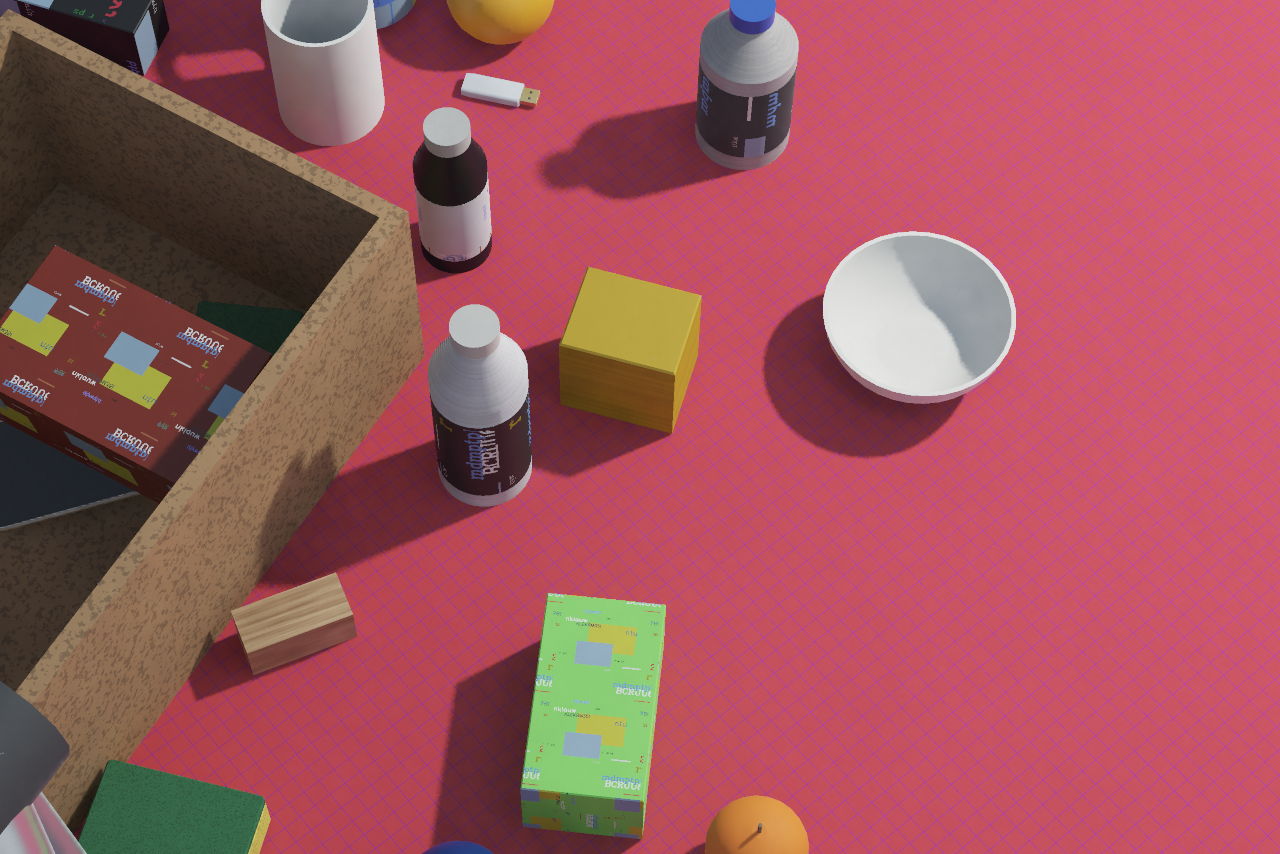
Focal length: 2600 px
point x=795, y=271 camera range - 176 centimetres.
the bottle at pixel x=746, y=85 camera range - 171 centimetres.
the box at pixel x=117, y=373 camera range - 158 centimetres.
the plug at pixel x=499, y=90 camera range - 182 centimetres.
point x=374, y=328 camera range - 161 centimetres.
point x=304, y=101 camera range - 176 centimetres.
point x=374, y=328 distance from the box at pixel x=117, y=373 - 16 centimetres.
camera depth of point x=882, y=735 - 159 centimetres.
